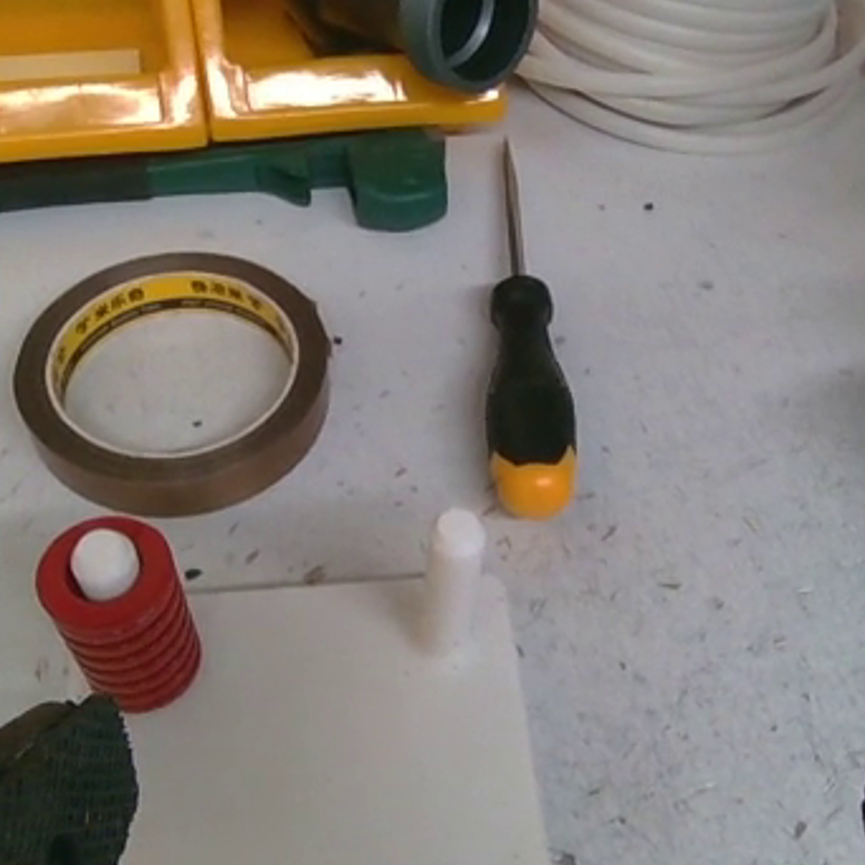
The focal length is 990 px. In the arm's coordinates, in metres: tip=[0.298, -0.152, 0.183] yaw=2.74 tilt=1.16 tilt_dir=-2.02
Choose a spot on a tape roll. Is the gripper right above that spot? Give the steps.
Tape roll: pixel (173, 345)
Where the gripper would land: below the image
Offset right in the image ≈ -0.104 m
Offset up in the image ≈ 0.209 m
Image right, in the arm's axes = (cos(yaw), sin(yaw)) = (cos(2.74), sin(2.74)) = (-0.920, 0.391)
Image up, in the arm's axes = (-sin(yaw), cos(yaw)) = (-0.391, -0.920)
Move = offset right × image right + offset up × image up = -0.104 × (-0.920, 0.391) + 0.209 × (-0.391, -0.920) = (0.014, -0.233) m
Target = tip + move = (0.298, -0.152) + (0.014, -0.233) = (0.312, -0.385) m
Distance to move = √(0.014² + (-0.233)²) = 0.233 m
Lined up (within 0.02 m)? 0.233 ≥ 0.02, so no
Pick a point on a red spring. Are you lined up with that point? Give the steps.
Red spring: pixel (115, 613)
Where the gripper would land: below the image
Offset right in the image ≈ -0.077 m
Offset up in the image ≈ 0.072 m
Image right, in the arm's axes = (cos(yaw), sin(yaw)) = (cos(2.74), sin(2.74)) = (-0.920, 0.391)
Image up, in the arm's axes = (-sin(yaw), cos(yaw)) = (-0.391, -0.920)
Move = offset right × image right + offset up × image up = -0.077 × (-0.920, 0.391) + 0.072 × (-0.391, -0.920) = (0.043, -0.096) m
Target = tip + move = (0.298, -0.152) + (0.043, -0.096) = (0.341, -0.248) m
Distance to move = √(0.043² + (-0.096)²) = 0.105 m
Lined up (within 0.02 m)? 0.105 ≥ 0.02, so no
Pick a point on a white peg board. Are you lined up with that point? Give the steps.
White peg board: pixel (312, 808)
Where the gripper would land: below the image
Offset right in the image ≈ -0.035 m
Offset up in the image ≈ 0.048 m
Image right, in the arm's axes = (cos(yaw), sin(yaw)) = (cos(2.74), sin(2.74)) = (-0.920, 0.391)
Image up, in the arm's axes = (-sin(yaw), cos(yaw)) = (-0.391, -0.920)
Move = offset right × image right + offset up × image up = -0.035 × (-0.920, 0.391) + 0.048 × (-0.391, -0.920) = (0.013, -0.058) m
Target = tip + move = (0.298, -0.152) + (0.013, -0.058) = (0.311, -0.210) m
Distance to move = √(0.013² + (-0.058)²) = 0.059 m
Lined up (within 0.02 m)? 0.059 ≥ 0.02, so no
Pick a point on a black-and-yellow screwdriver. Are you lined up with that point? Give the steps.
Black-and-yellow screwdriver: pixel (527, 368)
Where the gripper would land: below the image
Offset right in the image ≈ 0.020 m
Offset up in the image ≈ 0.189 m
Image right, in the arm's axes = (cos(yaw), sin(yaw)) = (cos(2.74), sin(2.74)) = (-0.920, 0.391)
Image up, in the arm's axes = (-sin(yaw), cos(yaw)) = (-0.391, -0.920)
Move = offset right × image right + offset up × image up = 0.020 × (-0.920, 0.391) + 0.189 × (-0.391, -0.920) = (-0.092, -0.166) m
Target = tip + move = (0.298, -0.152) + (-0.092, -0.166) = (0.206, -0.318) m
Distance to move = √((-0.092)² + (-0.166)²) = 0.190 m
Lined up (within 0.02 m)? 0.190 ≥ 0.02, so no
